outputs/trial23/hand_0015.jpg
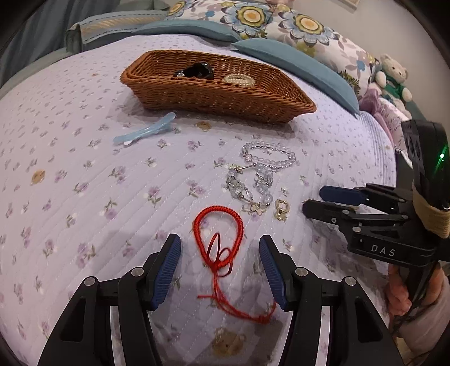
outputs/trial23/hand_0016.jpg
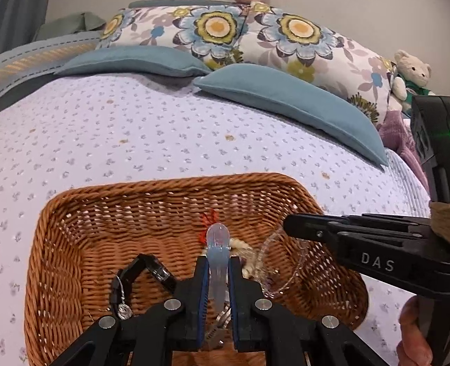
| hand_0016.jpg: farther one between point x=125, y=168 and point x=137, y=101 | point x=137, y=101 |
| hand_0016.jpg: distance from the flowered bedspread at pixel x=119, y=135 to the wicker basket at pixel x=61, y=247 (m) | 0.297 |
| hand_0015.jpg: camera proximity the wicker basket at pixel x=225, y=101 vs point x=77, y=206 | point x=77, y=206 |
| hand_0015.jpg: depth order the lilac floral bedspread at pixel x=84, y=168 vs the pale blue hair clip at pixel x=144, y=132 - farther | pale blue hair clip |
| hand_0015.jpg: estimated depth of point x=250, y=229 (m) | 0.142 |
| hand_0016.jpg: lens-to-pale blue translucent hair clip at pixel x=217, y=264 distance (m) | 0.117 |
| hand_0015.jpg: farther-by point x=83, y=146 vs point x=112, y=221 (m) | 0.031 |
